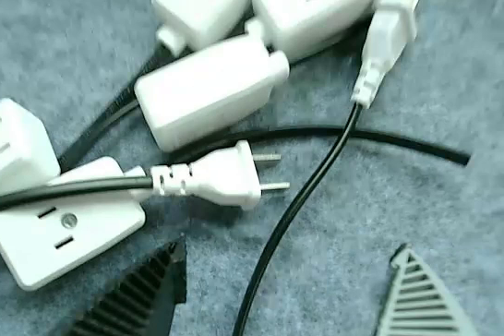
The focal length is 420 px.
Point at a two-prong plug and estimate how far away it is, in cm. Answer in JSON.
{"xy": [223, 178], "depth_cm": 14.2}
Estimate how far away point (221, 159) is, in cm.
14.4
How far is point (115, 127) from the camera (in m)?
0.164
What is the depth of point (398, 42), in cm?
15.3
